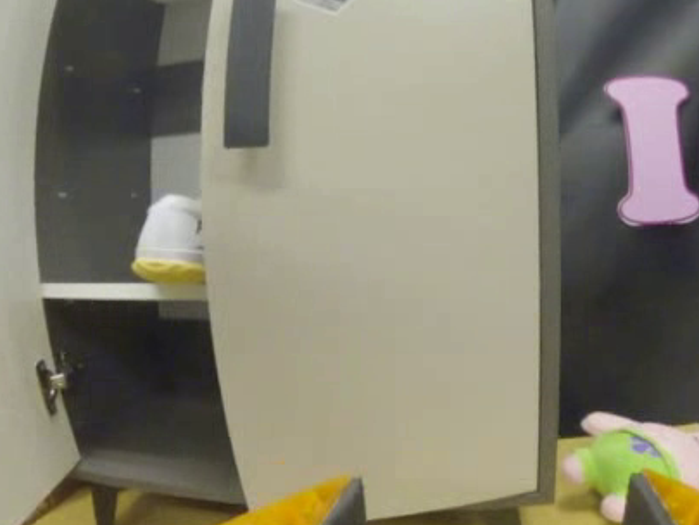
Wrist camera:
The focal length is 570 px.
The white shoe near 171,240 to the black handle near 251,56, how far?
(A) 0.312 m
(B) 0.184 m
(C) 0.530 m
(D) 0.108 m
B
I'd like to know the distance between the surface at 575,308 and the surface at 563,380.
(A) 0.077 m
(B) 0.040 m
(C) 0.149 m
C
Need depth of the surface at 404,12 from the camera.
(A) 0.385 m
(B) 1.799 m
(C) 0.832 m
(D) 0.178 m
A
